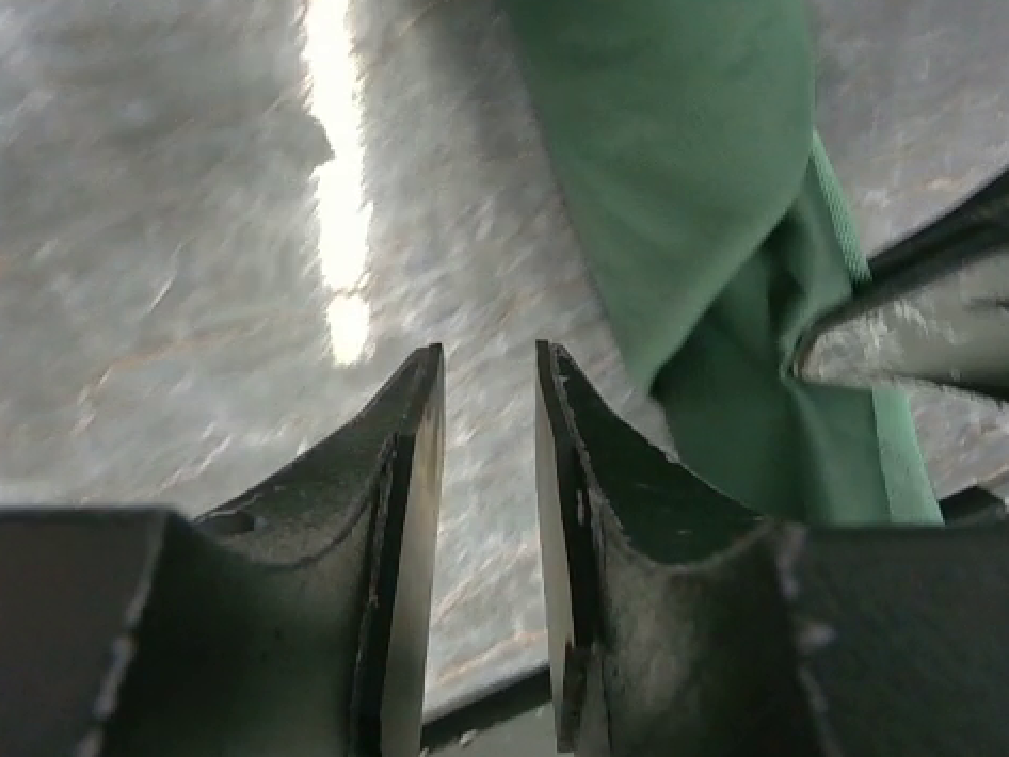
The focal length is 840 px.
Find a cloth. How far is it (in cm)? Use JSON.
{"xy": [651, 3], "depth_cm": 17.1}
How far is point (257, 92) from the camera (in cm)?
17.7
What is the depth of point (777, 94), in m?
0.175
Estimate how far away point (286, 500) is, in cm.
8.2
